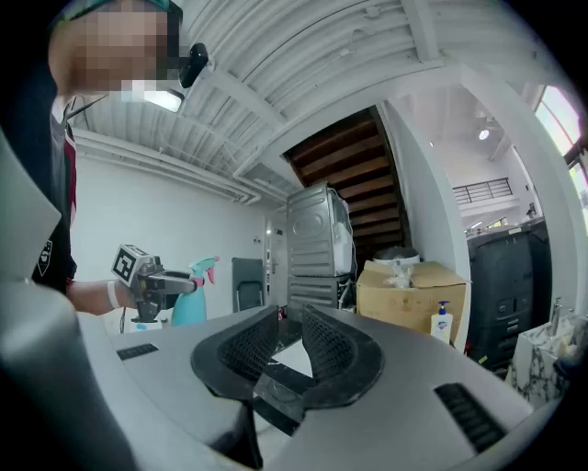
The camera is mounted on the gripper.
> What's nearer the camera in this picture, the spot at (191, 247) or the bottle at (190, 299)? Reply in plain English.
I'd say the bottle at (190, 299).
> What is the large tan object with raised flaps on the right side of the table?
A cardboard box.
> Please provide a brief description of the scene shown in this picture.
A black gripper extends over a light-coloured table in a white-walled workspace, with a person on the left holding a device near a teal spray bottle and a cardboard box and a white pump bottle on the right.
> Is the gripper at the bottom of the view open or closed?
The gripper is open.
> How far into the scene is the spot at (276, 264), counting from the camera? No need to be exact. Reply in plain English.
The depth is 3.1m.
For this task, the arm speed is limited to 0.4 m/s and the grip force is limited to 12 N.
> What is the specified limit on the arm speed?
The arm speed is limited to 0.4 m/s.
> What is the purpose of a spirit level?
A spirit level is used to check whether a surface is horizontal or vertical.
